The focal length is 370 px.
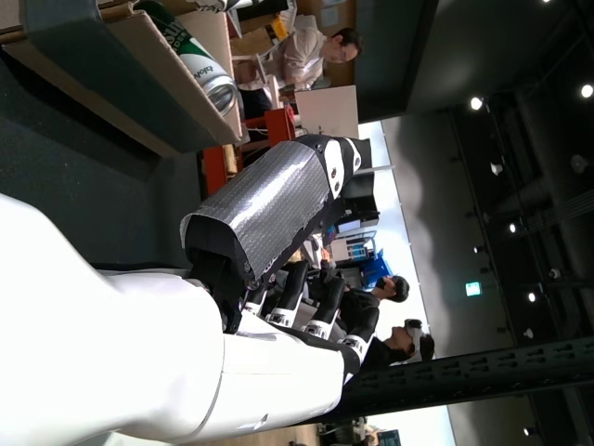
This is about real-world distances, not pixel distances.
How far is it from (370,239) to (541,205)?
8.095 ft

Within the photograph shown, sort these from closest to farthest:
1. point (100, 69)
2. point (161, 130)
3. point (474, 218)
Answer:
point (100, 69)
point (161, 130)
point (474, 218)

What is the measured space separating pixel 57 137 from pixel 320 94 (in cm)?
184.0

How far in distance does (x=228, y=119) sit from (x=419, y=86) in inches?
219.62

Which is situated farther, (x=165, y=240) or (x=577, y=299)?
(x=577, y=299)

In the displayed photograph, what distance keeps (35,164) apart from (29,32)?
8.1 cm

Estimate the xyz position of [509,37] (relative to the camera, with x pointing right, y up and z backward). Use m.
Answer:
(2.615, 2.350, -4.518)

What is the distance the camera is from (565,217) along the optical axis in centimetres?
448.2

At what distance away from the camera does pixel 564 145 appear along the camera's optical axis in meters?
4.643

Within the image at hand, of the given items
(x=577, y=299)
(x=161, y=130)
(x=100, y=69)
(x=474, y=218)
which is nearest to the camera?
(x=100, y=69)

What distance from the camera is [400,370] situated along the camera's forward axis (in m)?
0.397

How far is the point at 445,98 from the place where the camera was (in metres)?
5.635

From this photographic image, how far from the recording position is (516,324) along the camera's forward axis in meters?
5.266

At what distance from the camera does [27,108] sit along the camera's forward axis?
24.0 cm

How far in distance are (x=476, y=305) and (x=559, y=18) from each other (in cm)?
381.9

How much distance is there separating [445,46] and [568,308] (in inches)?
148.95

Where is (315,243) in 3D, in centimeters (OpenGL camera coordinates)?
(10.1, -12.7, -250.1)

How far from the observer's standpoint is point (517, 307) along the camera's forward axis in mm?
5295

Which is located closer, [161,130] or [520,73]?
[161,130]

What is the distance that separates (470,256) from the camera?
5.454m

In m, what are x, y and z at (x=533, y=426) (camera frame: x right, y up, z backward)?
(3.257, -2.806, -5.046)

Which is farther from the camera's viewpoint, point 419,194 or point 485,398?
point 419,194

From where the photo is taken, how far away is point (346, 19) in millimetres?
4419
